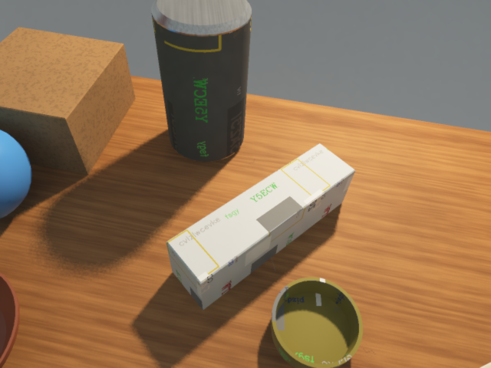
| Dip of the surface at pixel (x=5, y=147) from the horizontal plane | 54 deg |
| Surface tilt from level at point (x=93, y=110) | 90 deg |
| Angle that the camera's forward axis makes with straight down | 40 deg |
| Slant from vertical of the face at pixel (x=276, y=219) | 90 deg |
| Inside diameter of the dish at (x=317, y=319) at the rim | 4.9 cm |
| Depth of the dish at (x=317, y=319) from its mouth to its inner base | 1.5 cm |
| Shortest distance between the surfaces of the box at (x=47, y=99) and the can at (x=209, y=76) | 4.8 cm |
